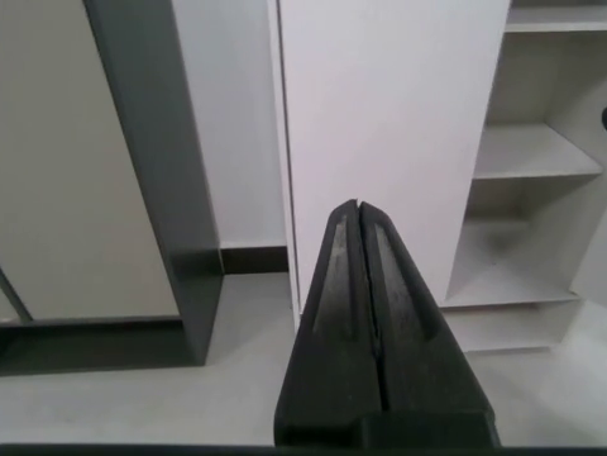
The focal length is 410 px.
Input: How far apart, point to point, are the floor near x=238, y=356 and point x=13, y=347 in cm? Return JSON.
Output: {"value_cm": 46.4}
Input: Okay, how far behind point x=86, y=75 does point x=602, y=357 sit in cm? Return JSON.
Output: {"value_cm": 32.6}
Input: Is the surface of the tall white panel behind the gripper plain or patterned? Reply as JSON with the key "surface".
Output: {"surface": "plain"}
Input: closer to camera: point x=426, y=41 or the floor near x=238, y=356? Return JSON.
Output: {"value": "point x=426, y=41"}
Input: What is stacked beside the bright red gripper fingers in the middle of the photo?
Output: The gripper fingers are black, not red.
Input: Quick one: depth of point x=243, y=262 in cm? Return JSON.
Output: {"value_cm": 108.0}
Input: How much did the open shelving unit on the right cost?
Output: The photo can't show what the shelving unit cost.
